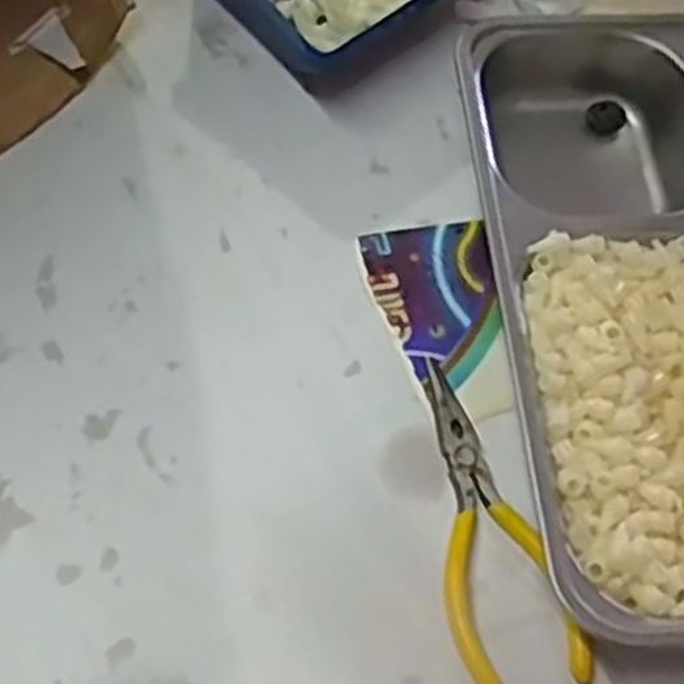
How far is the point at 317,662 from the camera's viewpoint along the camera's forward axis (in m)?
0.370

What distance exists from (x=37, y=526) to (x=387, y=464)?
0.460 ft

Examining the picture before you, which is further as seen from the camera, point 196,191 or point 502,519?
point 196,191

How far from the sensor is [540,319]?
384 millimetres

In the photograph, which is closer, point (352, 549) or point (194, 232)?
point (352, 549)

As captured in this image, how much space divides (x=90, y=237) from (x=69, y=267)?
0.017m

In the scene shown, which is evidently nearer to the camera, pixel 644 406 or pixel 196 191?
pixel 644 406

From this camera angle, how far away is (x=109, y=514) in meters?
0.388

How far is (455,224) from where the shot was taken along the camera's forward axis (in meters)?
0.441

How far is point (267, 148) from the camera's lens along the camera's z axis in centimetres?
45.1

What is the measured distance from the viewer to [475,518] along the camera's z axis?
380 millimetres

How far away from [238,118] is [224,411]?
14.4 cm

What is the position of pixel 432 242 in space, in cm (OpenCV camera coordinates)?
(4.0, -4.4, 43.6)

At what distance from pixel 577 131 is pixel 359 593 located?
24.3 cm

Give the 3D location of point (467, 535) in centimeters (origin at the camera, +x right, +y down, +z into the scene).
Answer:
(4.6, 7.2, 37.5)

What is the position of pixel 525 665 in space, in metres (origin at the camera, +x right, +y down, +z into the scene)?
(0.065, 0.116, 0.369)

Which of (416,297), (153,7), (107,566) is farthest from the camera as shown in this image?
(153,7)

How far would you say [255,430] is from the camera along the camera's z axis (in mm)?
403

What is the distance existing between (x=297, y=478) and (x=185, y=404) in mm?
57

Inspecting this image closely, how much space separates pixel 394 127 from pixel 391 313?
0.103 m

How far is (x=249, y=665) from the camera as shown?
369 millimetres

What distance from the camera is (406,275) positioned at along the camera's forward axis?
16.83 inches

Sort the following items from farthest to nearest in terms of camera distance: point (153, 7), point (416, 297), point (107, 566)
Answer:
point (153, 7)
point (416, 297)
point (107, 566)
